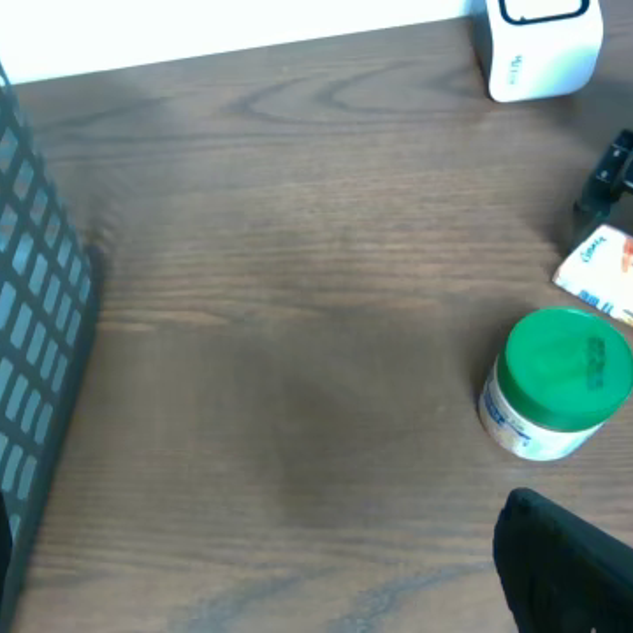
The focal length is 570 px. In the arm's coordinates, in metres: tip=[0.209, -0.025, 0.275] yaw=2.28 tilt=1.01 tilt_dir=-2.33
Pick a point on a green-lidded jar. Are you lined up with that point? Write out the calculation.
Green-lidded jar: at (558, 387)
Spot straight below the gripper: (315, 624)
Offset right in the picture: about 0.135 m
Offset up in the picture: about 0.104 m
Picture right, in the arm's axes = (cos(yaw), sin(yaw)) = (cos(2.28), sin(2.28)) = (-0.651, 0.759)
Picture up, in the arm's axes = (-sin(yaw), cos(yaw)) = (-0.759, -0.651)
Move = offset right * picture right + offset up * picture up = 0.135 * (-0.651, 0.759) + 0.104 * (-0.759, -0.651) = (-0.167, 0.035) m
Target = tip + move = (0.209, -0.025) + (-0.167, 0.035) = (0.042, 0.010) m
Length of the move = sqrt((-0.167)^2 + 0.035^2) = 0.171 m
Lined up (within 0.02 m)? 0.171 >= 0.02, so no
